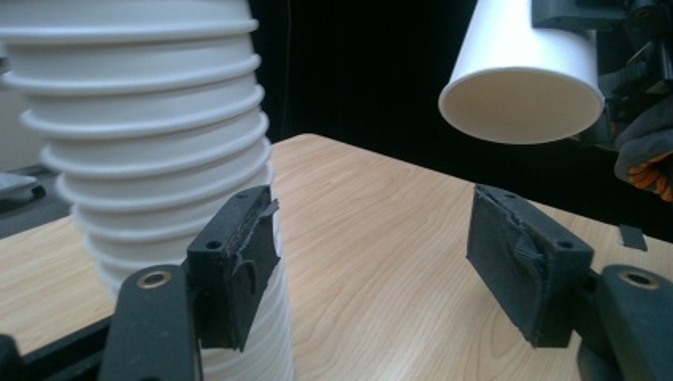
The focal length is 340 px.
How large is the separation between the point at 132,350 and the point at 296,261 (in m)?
0.302

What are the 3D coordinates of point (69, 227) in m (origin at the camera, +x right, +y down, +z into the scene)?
(-0.311, 0.045, 0.398)

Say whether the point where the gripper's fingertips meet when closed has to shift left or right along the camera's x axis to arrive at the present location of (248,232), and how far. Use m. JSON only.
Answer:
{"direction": "left", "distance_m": 0.031}

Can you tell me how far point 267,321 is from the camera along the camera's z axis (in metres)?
0.178

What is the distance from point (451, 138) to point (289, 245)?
3.037 feet

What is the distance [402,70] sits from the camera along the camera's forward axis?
124.1cm

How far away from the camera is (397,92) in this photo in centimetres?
129.0

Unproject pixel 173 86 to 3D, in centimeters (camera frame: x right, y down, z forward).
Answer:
(-5.3, -3.4, 11.2)

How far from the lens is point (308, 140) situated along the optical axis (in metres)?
0.651

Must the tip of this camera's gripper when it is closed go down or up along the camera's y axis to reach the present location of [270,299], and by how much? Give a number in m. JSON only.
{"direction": "down", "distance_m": 0.050}

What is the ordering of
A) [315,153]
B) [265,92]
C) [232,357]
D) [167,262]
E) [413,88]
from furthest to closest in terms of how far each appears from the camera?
[265,92], [413,88], [315,153], [232,357], [167,262]

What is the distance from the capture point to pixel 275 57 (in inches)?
55.26

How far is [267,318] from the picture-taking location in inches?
6.98

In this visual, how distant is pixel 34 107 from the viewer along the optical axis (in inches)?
4.53

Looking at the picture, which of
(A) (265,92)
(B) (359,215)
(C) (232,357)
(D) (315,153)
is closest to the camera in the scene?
(C) (232,357)

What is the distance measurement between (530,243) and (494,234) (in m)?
0.014

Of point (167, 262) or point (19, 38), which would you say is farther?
point (167, 262)

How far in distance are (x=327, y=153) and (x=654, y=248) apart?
0.448 metres

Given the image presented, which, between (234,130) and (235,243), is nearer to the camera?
(235,243)

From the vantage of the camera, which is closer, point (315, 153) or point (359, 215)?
point (359, 215)

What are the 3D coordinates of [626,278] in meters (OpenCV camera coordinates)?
(0.053, 0.016, 0.062)

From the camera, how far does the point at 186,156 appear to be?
12.3 cm

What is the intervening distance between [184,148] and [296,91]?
1.433 m

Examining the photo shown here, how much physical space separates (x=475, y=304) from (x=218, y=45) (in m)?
0.287

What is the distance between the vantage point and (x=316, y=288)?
31.5 centimetres

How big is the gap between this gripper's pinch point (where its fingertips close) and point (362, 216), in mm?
309

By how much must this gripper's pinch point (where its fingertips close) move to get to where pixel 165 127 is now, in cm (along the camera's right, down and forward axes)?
(-6.7, -2.7, 0.2)
